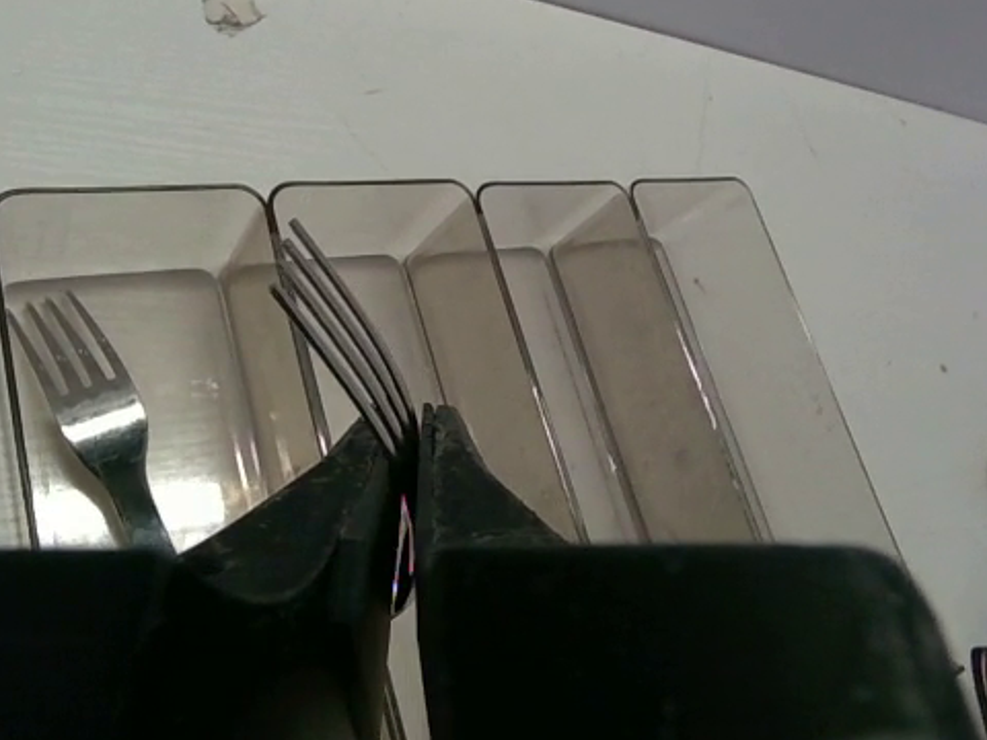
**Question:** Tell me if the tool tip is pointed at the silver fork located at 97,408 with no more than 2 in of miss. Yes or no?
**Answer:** no

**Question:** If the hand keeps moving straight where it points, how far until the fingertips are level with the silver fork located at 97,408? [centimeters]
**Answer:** About 5.4 cm, forward only.

